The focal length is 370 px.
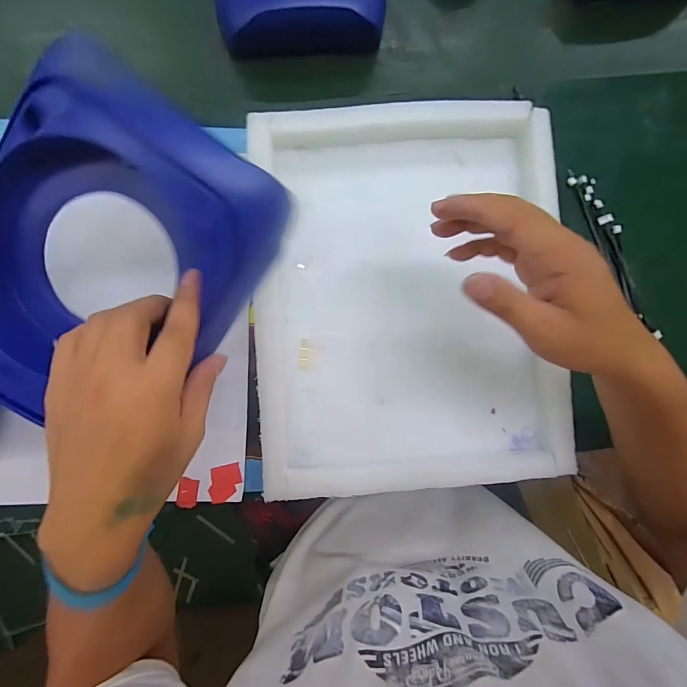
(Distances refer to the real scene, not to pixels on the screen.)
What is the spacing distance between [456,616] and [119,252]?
0.440 metres

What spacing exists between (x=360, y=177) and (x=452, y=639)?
0.402 metres

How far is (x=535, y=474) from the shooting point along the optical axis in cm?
35.2

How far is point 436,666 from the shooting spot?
23.2 centimetres

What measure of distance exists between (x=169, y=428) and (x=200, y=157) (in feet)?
0.509

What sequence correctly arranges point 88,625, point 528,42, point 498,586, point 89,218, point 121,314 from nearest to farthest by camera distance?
1. point 121,314
2. point 88,625
3. point 498,586
4. point 89,218
5. point 528,42

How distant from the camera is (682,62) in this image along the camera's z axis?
0.434m

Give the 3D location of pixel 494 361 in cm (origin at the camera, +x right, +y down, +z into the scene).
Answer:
(14.9, 1.8, 36.9)

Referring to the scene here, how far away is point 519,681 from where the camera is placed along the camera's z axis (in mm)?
214

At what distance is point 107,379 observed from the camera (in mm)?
207

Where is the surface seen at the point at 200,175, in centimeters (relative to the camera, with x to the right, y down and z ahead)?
(-8.1, -9.5, 21.1)

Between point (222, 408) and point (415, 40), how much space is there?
454mm

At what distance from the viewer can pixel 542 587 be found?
0.940ft

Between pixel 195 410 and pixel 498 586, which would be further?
pixel 498 586

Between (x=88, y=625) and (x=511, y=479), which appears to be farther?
(x=511, y=479)

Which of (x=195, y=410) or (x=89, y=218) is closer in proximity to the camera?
(x=195, y=410)

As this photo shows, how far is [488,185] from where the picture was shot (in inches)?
14.73

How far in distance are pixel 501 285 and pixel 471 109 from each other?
237mm

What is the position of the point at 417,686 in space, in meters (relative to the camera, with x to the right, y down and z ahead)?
(0.045, 0.207, 0.226)

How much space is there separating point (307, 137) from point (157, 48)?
4.490 feet

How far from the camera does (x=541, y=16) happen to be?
17.43 inches

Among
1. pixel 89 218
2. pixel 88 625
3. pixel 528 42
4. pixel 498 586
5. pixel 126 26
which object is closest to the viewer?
pixel 88 625

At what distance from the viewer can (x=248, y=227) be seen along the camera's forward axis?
0.238 meters
